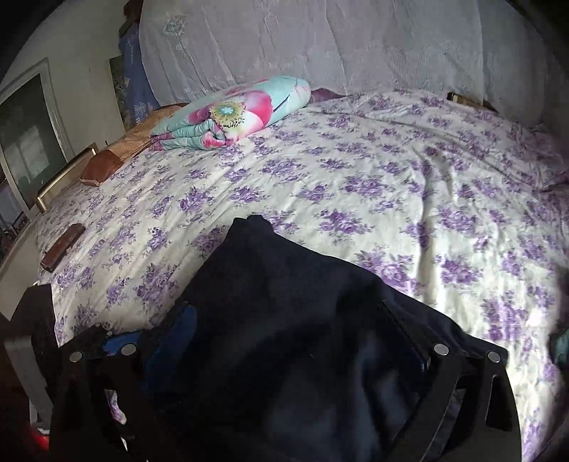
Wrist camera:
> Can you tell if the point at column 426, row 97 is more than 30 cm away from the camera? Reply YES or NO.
YES
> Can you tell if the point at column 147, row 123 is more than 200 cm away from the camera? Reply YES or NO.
NO
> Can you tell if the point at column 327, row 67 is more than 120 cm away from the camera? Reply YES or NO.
NO
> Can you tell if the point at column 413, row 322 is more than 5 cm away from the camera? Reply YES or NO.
YES
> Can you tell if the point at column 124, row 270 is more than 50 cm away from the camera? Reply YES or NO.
NO
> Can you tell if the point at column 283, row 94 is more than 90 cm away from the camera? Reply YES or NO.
NO
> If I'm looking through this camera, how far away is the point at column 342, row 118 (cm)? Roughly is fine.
52
